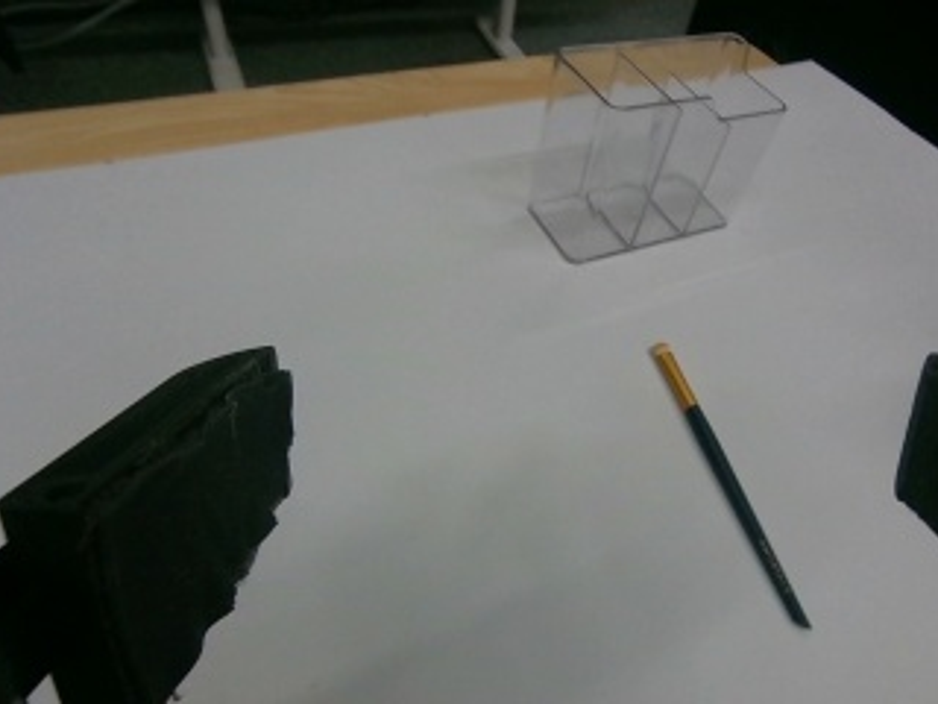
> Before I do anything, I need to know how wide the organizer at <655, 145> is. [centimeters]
Looks like 13.2 centimeters.
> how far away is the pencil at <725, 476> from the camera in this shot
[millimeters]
I'd estimate 298 millimeters.
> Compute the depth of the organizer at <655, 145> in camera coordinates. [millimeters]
Depth: 329 millimeters.
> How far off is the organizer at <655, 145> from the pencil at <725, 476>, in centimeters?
approx 17.1 centimeters
